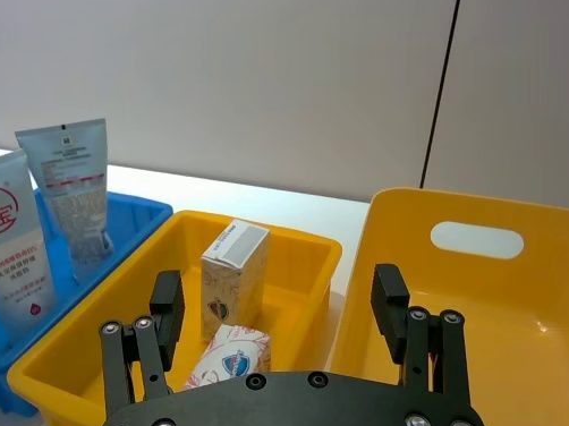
> Please compute the straight-line distance between the surface at (18, 317) and the yellow bin near (531, 333). I need it in centimeters. Digits only.
45.2
> How far away from the viewer does the yellow bin near (531, 333) sit (centimeters)? Digits only.
40.8
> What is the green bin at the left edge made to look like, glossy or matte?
That bin is blue, not green.
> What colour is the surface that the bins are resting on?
White
> What's the range from the camera to the surface at (535, 407) (centimeters)? Digits only.
34.4
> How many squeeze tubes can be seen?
There are two squeeze tubes.
